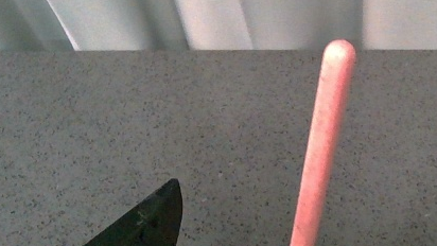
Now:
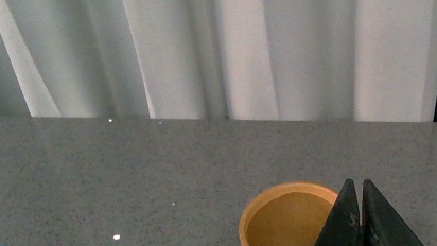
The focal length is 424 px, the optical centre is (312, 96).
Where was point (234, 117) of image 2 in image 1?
[191, 46]
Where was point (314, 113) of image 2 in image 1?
[305, 40]
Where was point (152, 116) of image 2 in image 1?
[75, 47]
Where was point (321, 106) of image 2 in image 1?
[315, 29]
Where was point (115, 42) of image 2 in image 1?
out of view
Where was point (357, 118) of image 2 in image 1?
[368, 45]
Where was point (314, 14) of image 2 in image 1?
out of view
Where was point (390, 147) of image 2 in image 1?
[417, 95]
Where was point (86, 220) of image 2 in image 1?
out of view
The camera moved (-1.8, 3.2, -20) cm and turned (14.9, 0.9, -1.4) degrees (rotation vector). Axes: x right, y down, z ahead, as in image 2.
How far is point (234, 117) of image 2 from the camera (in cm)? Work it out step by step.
Match in image 1: (191, 46)
Lens distortion: small
Without the rotation = (191, 46) rotated by (-14.9, -0.9, 1.4) degrees = (183, 154)
Shift in x = 183 - 234 = -51 px
Pixels from centre = 183 - 312 = -129 px
Depth = (focal length × move right - pixels from centre × move ahead) / shift = (424 × (-1.8) - (-129) × (-20)) / (-51) = (-763.2 - 2580) / (-51) = -3343.2 / (-51) = 65.6 cm
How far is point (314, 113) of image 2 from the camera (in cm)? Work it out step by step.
Match in image 1: (305, 40)
Lens distortion: small
Without the rotation = (305, 40) rotated by (-14.9, -0.9, 1.4) degrees = (298, 151)
Shift in y = 151 - 113 = 38 px
Pixels from centre = 151 - 96 = 55 px
Depth = (focal length × move down - pixels from centre × move ahead) / shift = (424 × 3.2 - 55 × (-20)) / 38 = (1356.8 - (-1100)) / 38 = 2456.8 / 38 = 64.7 cm
